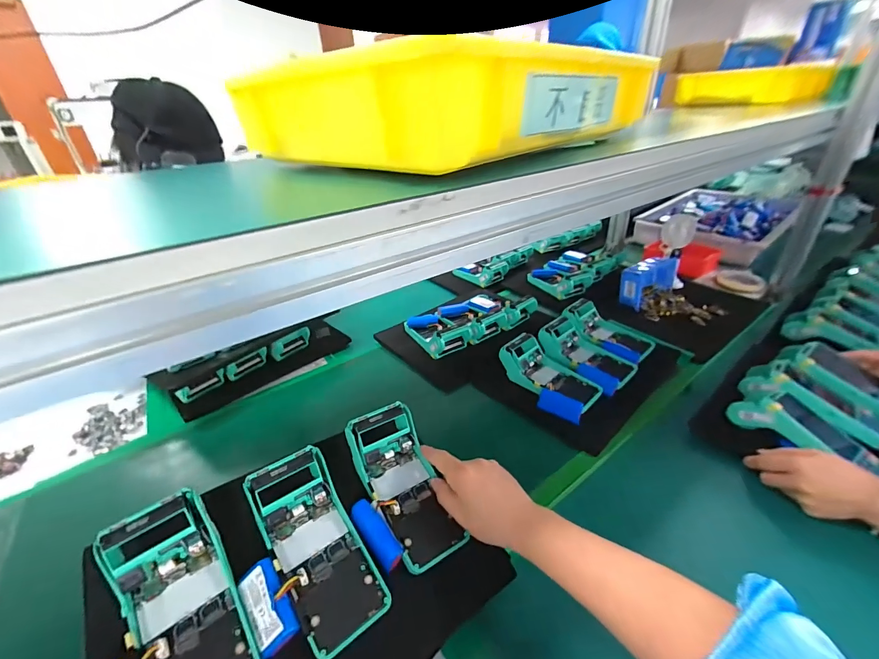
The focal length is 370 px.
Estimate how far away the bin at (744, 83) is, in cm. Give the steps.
Edge pixels: (674, 93), (831, 80)
Actual size: about 43.0 cm
Size in the image = sqrt((831 - 674)^2 + (93 - 80)^2) = 158 px
Distance = focal length * actual size / size in the image = 370 * 43.0 / 158 = 100.7 cm
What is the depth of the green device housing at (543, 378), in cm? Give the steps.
Edge pixels: (502, 346), (586, 411)
Actual size: about 18.2 cm
Size in the image = sqrt((586 - 502)^2 + (411 - 346)^2) = 106 px
Distance = focal length * actual size / size in the image = 370 * 18.2 / 106 = 63.5 cm
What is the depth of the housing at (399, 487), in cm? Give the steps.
Edge pixels: (359, 416), (430, 568)
Actual size: about 19.2 cm
Size in the image = sqrt((430 - 359)^2 + (568 - 416)^2) = 168 px
Distance = focal length * actual size / size in the image = 370 * 19.2 / 168 = 42.3 cm
